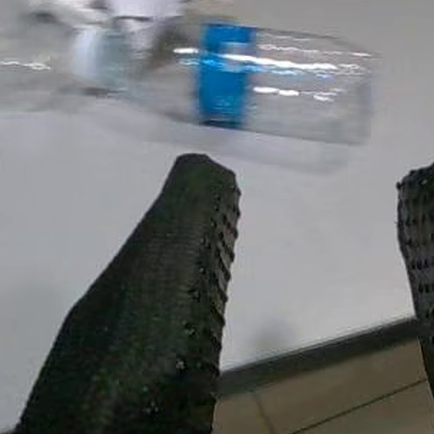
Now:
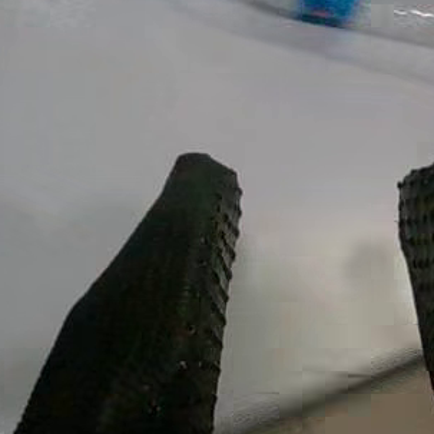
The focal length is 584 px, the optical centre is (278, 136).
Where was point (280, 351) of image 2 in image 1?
hidden
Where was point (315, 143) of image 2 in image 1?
hidden
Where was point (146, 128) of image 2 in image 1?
[52, 213]
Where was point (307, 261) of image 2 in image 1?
hidden
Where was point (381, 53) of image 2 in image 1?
[267, 147]
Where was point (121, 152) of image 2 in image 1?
[26, 231]
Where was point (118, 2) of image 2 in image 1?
[55, 119]
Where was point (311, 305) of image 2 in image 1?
hidden
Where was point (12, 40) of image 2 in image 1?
out of view
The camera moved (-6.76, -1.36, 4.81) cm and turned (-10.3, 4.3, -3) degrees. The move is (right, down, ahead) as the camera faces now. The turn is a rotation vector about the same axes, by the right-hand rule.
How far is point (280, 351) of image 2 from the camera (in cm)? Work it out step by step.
Same point in image 1: hidden, so can't triangulate
Depth by eye ≈ 13.5 cm
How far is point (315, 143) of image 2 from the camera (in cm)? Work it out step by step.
Same point in image 1: hidden, so can't triangulate
Depth by eye ≈ 18.8 cm
